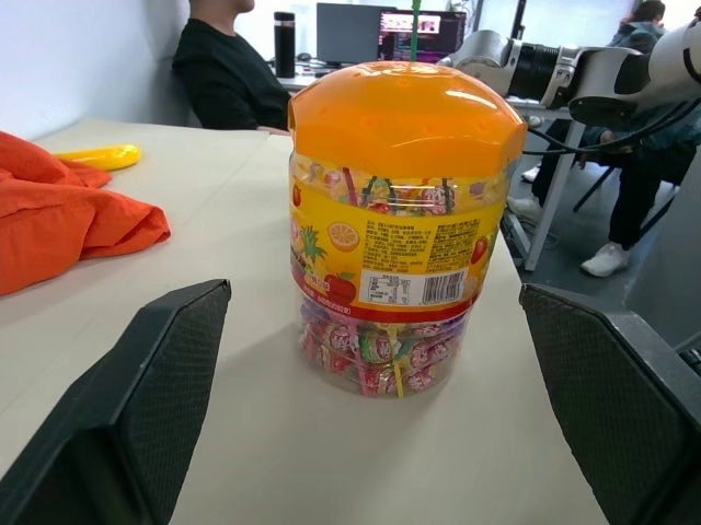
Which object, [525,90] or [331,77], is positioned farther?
[525,90]

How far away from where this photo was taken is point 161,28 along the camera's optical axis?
1.029m

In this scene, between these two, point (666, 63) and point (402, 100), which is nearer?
point (402, 100)

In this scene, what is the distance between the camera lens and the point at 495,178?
0.209 meters

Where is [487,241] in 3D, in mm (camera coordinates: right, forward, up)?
(75, 232, 12)

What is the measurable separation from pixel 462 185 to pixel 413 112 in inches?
1.61

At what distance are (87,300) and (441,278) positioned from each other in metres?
0.290

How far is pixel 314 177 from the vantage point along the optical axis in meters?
0.223

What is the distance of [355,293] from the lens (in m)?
0.235

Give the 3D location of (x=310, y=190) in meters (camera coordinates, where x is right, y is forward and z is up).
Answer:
(-0.020, 0.225, 0.038)

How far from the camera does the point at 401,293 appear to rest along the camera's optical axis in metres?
0.230

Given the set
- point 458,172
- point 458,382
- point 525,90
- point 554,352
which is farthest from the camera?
point 525,90

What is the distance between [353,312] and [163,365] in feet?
0.588

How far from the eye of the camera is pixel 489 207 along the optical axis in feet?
0.708

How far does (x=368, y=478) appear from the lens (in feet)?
0.767

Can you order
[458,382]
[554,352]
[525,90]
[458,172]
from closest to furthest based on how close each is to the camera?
[554,352], [458,172], [458,382], [525,90]

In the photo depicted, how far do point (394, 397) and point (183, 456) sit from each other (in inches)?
8.71

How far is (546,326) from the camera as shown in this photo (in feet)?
0.302

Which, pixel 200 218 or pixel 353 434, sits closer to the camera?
pixel 353 434

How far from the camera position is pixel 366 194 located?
0.685 feet

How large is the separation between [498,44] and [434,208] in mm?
313

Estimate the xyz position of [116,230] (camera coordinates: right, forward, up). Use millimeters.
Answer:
(-214, 398, 31)
